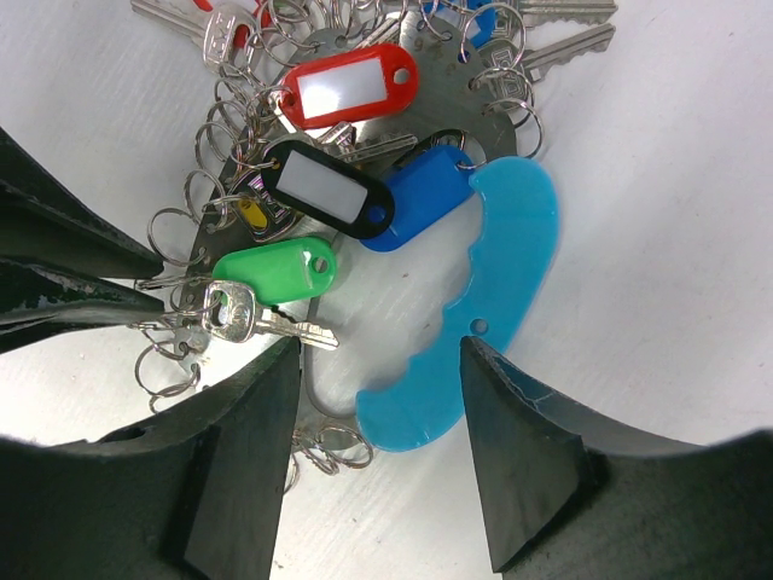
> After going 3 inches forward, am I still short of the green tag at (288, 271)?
No
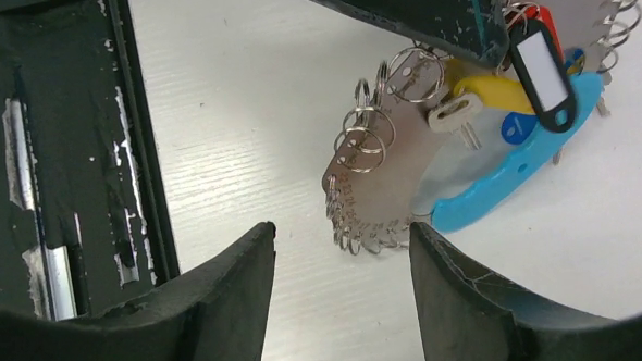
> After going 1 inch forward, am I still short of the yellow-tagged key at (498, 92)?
Yes
